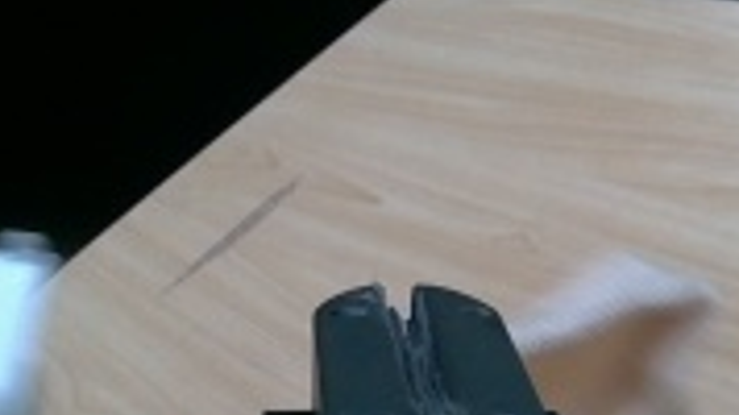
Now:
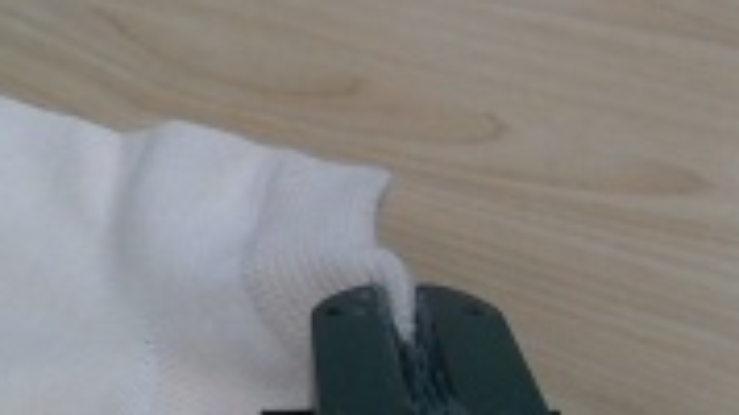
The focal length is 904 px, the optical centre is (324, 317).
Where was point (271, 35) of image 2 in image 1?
out of view
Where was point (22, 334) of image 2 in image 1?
out of view
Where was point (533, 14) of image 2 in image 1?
out of view
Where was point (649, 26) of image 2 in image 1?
out of view
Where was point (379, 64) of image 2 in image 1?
out of view
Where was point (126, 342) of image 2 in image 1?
out of view
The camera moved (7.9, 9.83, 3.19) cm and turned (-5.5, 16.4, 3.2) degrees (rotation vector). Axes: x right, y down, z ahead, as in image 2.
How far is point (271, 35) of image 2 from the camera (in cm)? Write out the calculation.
Match in image 1: out of view, so can't triangulate
Depth ≈ 26.3 cm
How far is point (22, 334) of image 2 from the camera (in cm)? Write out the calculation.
Match in image 1: out of view, so can't triangulate
Depth ≈ 15.1 cm
